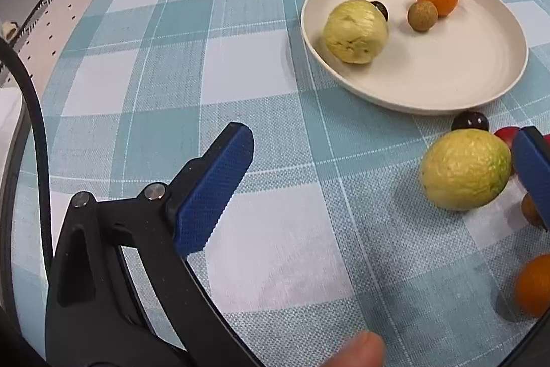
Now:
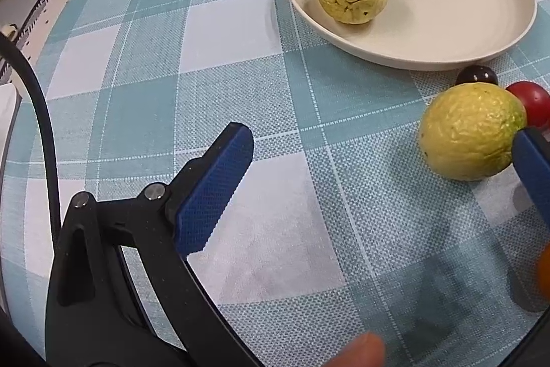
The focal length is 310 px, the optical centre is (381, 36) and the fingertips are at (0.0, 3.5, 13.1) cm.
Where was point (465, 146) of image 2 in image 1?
[458, 183]
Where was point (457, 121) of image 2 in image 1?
[452, 163]
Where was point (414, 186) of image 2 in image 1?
[414, 213]
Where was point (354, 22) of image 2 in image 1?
[357, 62]
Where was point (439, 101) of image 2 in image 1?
[438, 145]
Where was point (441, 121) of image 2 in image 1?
[439, 162]
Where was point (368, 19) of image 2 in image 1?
[369, 58]
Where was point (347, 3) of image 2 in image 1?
[349, 43]
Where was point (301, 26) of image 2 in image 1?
[314, 68]
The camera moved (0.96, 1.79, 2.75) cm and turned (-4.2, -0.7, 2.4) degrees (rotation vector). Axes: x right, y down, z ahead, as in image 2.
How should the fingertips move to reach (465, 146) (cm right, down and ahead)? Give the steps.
In image 1: (458, 183)
Lens distortion: too large to triangulate
Depth ≈ 13.3 cm
Right of the camera ≈ 3.9 cm
Down from the camera ≈ 5.1 cm
Offset = (right, down, depth) - fingertips = (3.9, 5.1, 13.3) - (0.0, 3.5, 13.1) = (3.9, 1.6, 0.2) cm
Between the fingers? maybe
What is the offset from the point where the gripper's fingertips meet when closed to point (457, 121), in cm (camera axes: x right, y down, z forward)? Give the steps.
In image 1: (452, 163)
Lens distortion: too large to triangulate
Depth ≈ 13.8 cm
Right of the camera ≈ 3.5 cm
Down from the camera ≈ 4.0 cm
Offset = (right, down, depth) - fingertips = (3.5, 4.0, 13.8) - (0.0, 3.5, 13.1) = (3.5, 0.5, 0.7) cm
Between the fingers? maybe
